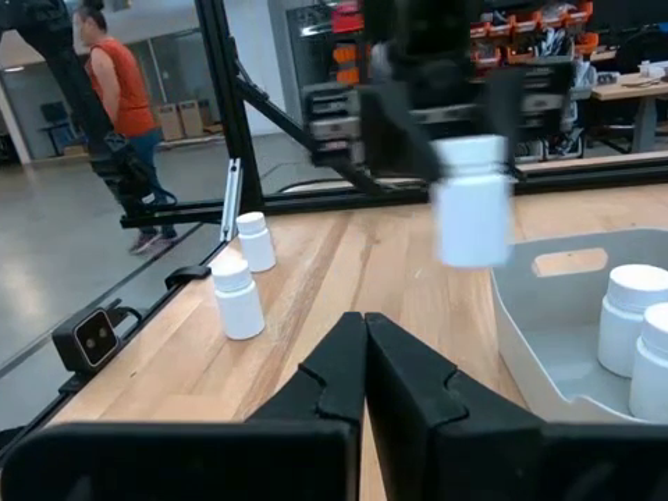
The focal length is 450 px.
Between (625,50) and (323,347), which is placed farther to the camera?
(625,50)

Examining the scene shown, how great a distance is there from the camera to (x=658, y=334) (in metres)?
0.253

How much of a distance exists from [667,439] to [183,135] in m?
5.271

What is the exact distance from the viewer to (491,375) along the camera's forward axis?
1.120 feet

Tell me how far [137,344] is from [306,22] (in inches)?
187.76

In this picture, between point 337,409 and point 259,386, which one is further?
point 259,386

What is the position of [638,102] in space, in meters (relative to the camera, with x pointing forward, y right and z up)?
(2.202, 1.457, 0.712)

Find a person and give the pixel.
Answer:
(118, 103)

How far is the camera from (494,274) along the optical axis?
1.132 feet

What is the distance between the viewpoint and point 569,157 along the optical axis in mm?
2156

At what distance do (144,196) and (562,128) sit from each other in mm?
740

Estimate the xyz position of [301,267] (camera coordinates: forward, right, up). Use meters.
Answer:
(0.566, -0.042, -0.022)

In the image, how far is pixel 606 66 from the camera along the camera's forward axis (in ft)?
10.697

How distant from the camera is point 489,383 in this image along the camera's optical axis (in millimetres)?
333

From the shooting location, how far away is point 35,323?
234.4 centimetres

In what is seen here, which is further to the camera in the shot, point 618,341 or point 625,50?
point 625,50

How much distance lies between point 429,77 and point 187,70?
4.940 metres

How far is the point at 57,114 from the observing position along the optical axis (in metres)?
4.775
